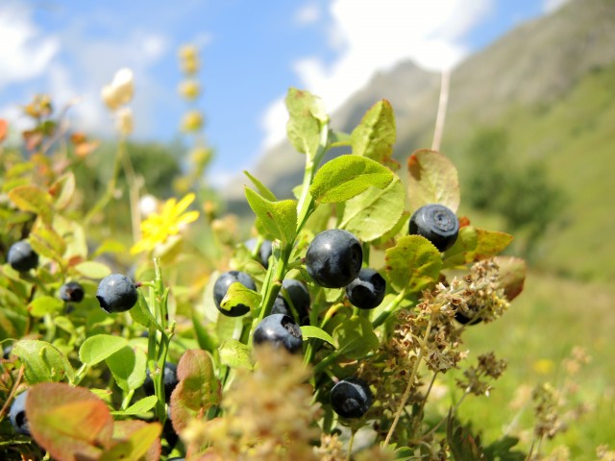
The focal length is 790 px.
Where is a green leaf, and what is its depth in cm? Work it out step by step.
Pixel: (348, 179)
Edges: (309, 187), (390, 170)
Span in pixels = sqrt((390 - 309)^2 + (187 - 170)^2) = 83 px
True span ≈ 1.1 cm
Depth = focal length * true span / span in pixels = 790 * 1.1 / 83 = 10.5 cm
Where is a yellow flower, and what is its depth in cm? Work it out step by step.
Pixel: (164, 224)
Edges: (131, 252), (194, 197)
Span in pixels = sqrt((194 - 131)^2 + (252 - 197)^2) = 84 px
True span ≈ 1.7 cm
Depth = focal length * true span / span in pixels = 790 * 1.7 / 84 = 16.0 cm
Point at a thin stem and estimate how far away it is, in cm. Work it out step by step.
Pixel: (408, 386)
Edges: (385, 446), (430, 320)
Span in pixels = sqrt((430 - 385)^2 + (446 - 320)^2) = 134 px
True span ≈ 1.8 cm
Depth = focal length * true span / span in pixels = 790 * 1.8 / 134 = 10.6 cm
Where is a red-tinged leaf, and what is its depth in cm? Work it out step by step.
Pixel: (193, 388)
Edges: (180, 431), (203, 351)
Span in pixels = sqrt((203 - 180)^2 + (431 - 351)^2) = 83 px
True span ≈ 1.2 cm
Depth = focal length * true span / span in pixels = 790 * 1.2 / 83 = 11.4 cm
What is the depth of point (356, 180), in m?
0.109
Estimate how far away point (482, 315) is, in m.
0.128
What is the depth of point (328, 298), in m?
0.125
